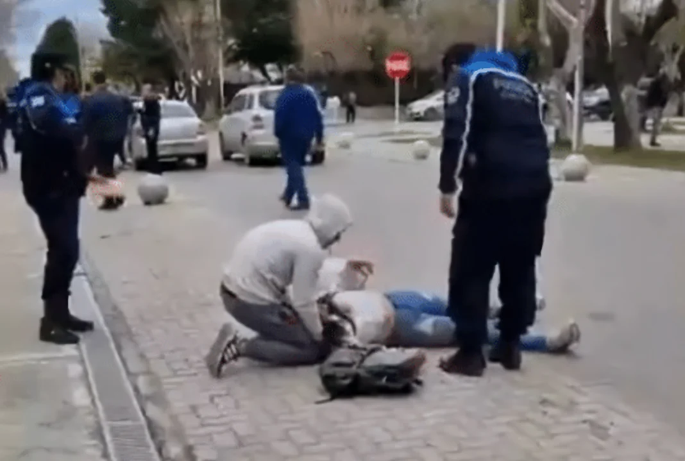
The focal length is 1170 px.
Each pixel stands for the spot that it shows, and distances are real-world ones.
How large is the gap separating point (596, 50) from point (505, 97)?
69.9 feet

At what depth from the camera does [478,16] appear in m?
56.3

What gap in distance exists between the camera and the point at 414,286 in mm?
9648

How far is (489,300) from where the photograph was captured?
682 centimetres

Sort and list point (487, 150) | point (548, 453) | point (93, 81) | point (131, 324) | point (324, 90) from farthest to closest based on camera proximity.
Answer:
point (324, 90) > point (93, 81) > point (131, 324) > point (487, 150) > point (548, 453)

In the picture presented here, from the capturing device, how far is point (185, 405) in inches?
243

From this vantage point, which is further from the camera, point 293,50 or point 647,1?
point 293,50

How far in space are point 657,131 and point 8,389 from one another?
2418cm

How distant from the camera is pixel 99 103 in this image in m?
21.6

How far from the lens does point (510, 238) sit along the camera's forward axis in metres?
6.42

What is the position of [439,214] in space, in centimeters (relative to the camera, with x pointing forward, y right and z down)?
(1481, 123, -20)

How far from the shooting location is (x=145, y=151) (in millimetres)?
23859

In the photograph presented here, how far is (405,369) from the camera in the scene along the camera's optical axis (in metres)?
6.11

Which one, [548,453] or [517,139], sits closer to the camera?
[548,453]

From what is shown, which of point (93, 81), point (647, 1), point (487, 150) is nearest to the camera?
point (487, 150)

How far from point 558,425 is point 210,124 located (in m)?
49.3

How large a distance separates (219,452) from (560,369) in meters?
2.32

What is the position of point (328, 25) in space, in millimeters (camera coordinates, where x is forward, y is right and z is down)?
(60250, -745, -10565)

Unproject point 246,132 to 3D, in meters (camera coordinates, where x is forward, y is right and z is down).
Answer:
(25.14, -2.07, -2.11)

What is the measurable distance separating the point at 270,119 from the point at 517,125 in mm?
18663

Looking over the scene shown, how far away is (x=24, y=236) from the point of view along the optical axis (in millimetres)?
13750

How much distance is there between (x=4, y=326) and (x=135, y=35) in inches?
2304
